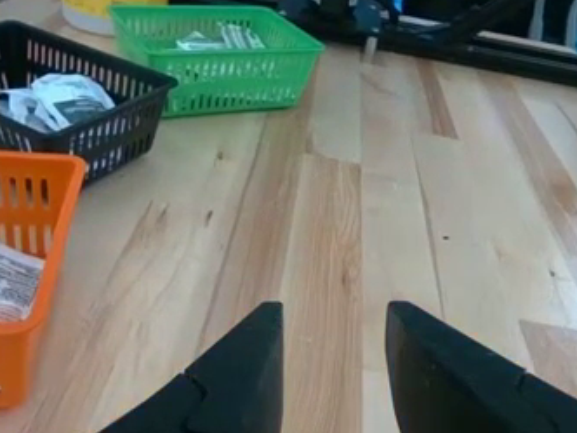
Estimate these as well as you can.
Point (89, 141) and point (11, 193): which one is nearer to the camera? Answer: Point (11, 193)
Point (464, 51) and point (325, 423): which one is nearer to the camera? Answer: Point (325, 423)
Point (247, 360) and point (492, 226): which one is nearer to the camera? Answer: Point (247, 360)
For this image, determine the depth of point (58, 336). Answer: 24.8 cm
